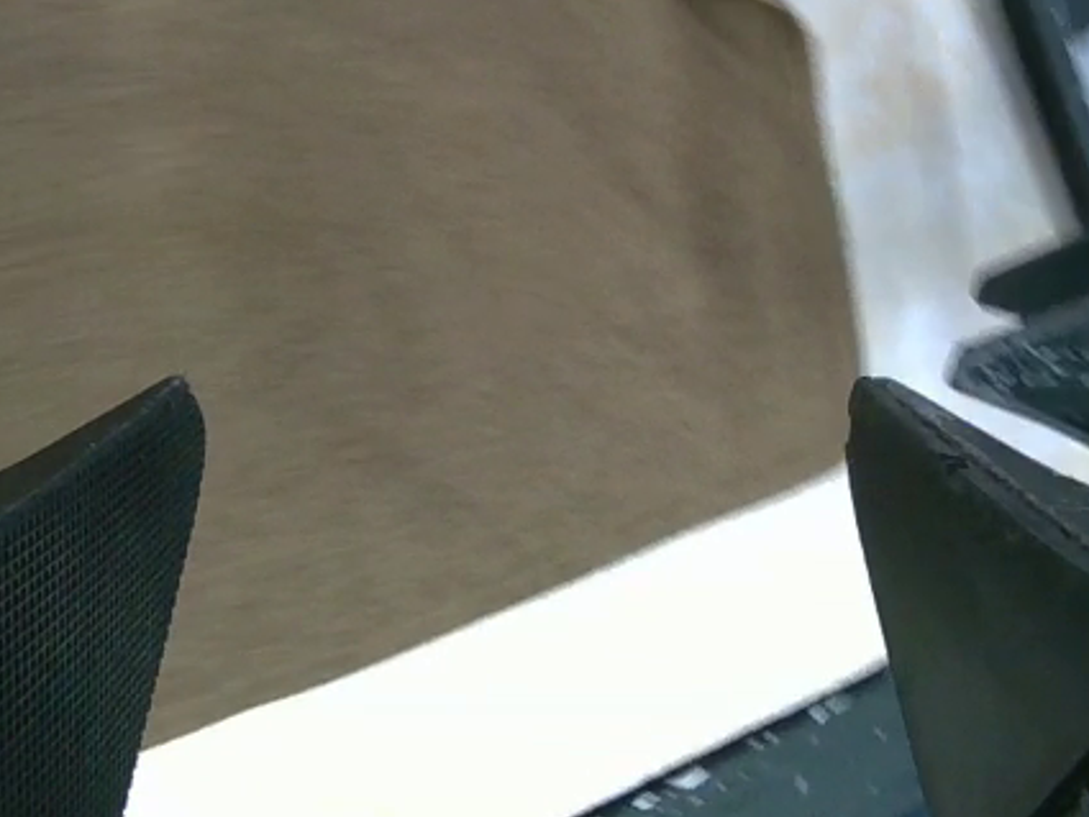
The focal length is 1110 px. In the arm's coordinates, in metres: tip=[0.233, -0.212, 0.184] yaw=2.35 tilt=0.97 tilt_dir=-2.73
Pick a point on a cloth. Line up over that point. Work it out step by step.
Cloth: pixel (165, 21)
Where the gripper would land: (231, 338)
Gap right in the image ≈ -0.018 m
Gap up in the image ≈ 0.084 m
Image right, in the arm's axes = (cos(yaw), sin(yaw)) = (cos(2.35), sin(2.35)) = (-0.703, 0.711)
Image up, in the arm's axes = (-sin(yaw), cos(yaw)) = (-0.711, -0.703)
Move = gap right * image right + gap up * image up = -0.018 * (-0.703, 0.711) + 0.084 * (-0.711, -0.703) = (-0.047, -0.072) m
New position = tip + move = (0.233, -0.212) + (-0.047, -0.072) = (0.186, -0.284) m
Distance to move = sqrt((-0.047)^2 + (-0.072)^2) = 0.086 m
Lined up before the move (within 0.02 m)? 0.086 >= 0.02, so no
